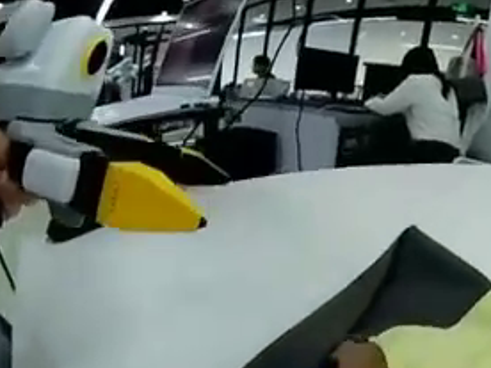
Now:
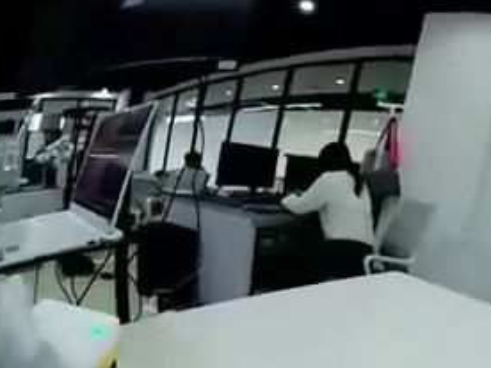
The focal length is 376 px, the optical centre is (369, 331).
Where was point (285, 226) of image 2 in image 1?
[369, 127]
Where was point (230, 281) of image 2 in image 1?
hidden
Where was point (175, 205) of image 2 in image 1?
[252, 110]
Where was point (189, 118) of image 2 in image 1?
[258, 33]
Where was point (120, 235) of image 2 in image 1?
[215, 101]
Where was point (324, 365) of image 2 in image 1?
[442, 223]
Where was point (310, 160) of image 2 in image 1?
[391, 68]
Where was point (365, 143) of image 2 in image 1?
[447, 54]
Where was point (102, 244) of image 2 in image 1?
[192, 110]
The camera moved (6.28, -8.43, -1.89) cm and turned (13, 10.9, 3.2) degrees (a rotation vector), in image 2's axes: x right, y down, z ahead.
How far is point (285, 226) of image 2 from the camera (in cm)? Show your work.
Match in image 1: (369, 127)
Lens distortion: too large to triangulate
Depth by eye: about 215.3 cm
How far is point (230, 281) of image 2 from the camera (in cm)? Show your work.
Match in image 1: hidden, so can't triangulate
Depth by eye: about 222.1 cm
